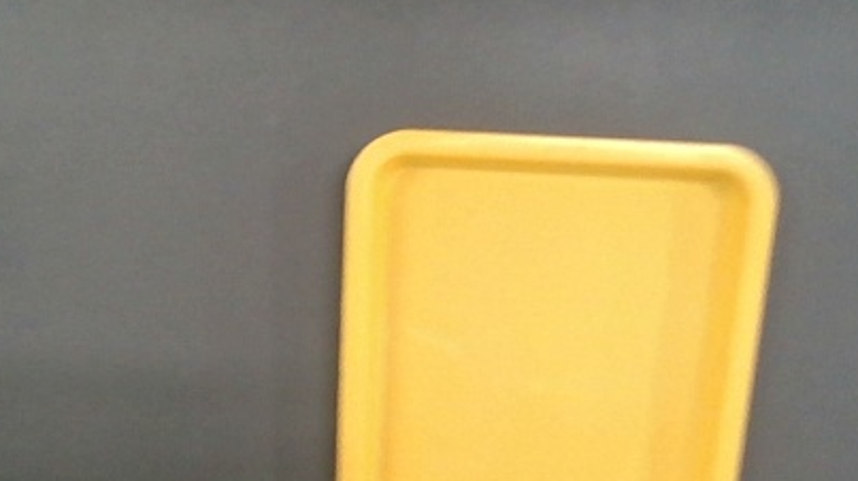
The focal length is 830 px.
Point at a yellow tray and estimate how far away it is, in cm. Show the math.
Position in the image: (550, 250)
Edge pixels: (340, 371), (753, 391)
Apparent size = √((753 − 340)² + (391 − 371)²) = 413 px
Real size ≈ 26.7 cm
Depth = focal length × real size ÷ apparent size = 830 × 26.7 ÷ 413 = 53.7 cm
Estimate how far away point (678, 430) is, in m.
0.566
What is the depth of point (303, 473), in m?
0.590
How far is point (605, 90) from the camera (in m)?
0.520
